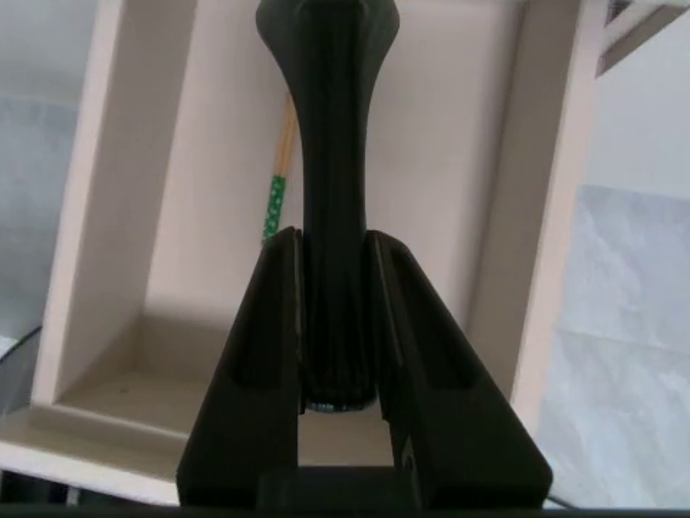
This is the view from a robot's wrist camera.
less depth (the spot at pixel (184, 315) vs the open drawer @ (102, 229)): open drawer @ (102, 229)
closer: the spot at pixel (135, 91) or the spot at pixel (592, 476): spot at pixel (135, 91)
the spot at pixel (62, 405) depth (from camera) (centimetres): 34
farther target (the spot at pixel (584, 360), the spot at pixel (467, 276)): spot at pixel (584, 360)
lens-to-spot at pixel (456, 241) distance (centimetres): 49
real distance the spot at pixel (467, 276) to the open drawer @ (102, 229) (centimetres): 34
